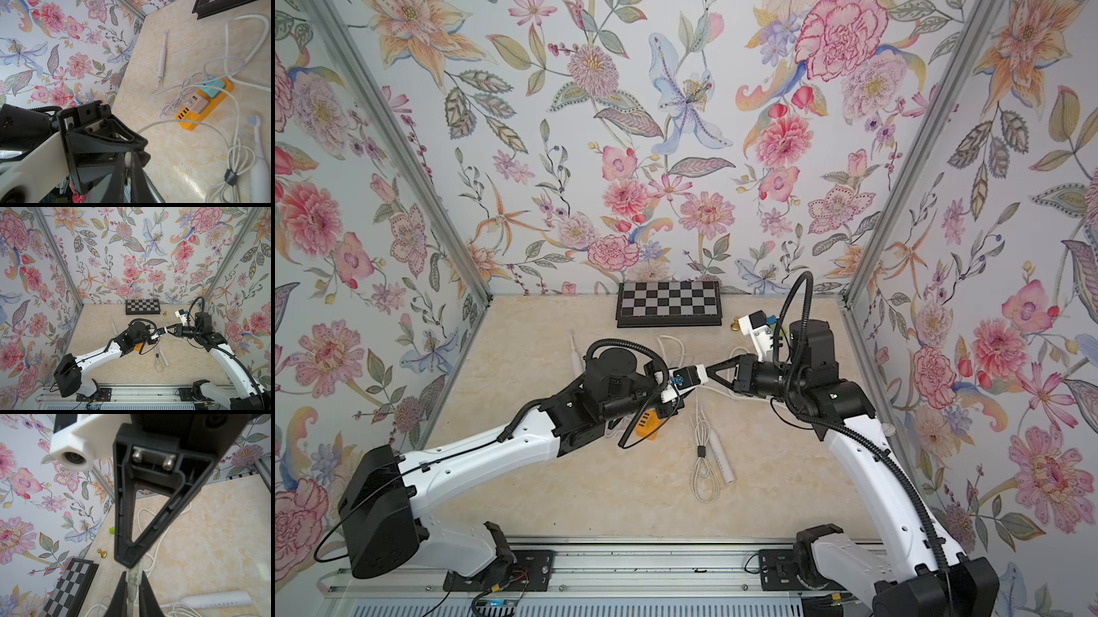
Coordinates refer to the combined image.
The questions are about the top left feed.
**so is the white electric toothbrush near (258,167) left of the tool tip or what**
nope

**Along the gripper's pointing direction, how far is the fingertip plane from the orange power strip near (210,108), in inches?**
about 7.7 inches

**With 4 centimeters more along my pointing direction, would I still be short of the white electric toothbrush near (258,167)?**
yep

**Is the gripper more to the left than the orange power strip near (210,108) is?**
yep

